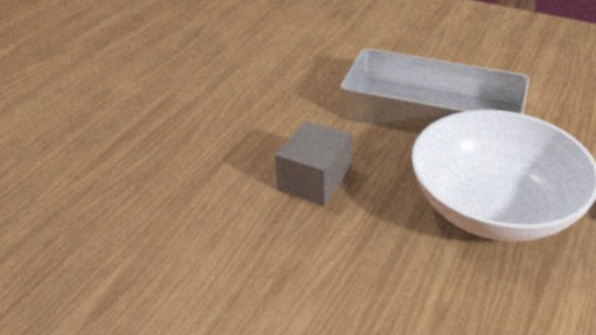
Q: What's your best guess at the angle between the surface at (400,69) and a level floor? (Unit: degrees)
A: Roughly 90 deg.
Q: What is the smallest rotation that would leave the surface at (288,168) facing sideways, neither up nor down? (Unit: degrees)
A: Roughly 0 deg.
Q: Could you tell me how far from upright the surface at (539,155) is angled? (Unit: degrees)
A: Roughly 37 deg.
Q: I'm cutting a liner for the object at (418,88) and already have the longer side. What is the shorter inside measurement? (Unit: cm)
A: Roughly 8 centimeters.
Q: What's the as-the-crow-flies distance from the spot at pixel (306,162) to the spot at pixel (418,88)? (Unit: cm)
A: Roughly 21 centimeters.
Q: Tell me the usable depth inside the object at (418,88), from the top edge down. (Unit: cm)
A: Roughly 3 centimeters.
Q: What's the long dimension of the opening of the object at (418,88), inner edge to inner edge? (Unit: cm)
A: Roughly 17 centimeters.
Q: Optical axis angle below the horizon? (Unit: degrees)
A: Roughly 40 deg.
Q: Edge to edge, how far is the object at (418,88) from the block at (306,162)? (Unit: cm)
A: Roughly 7 centimeters.
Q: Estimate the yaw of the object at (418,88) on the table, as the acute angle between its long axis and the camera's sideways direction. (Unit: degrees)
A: Roughly 21 deg.
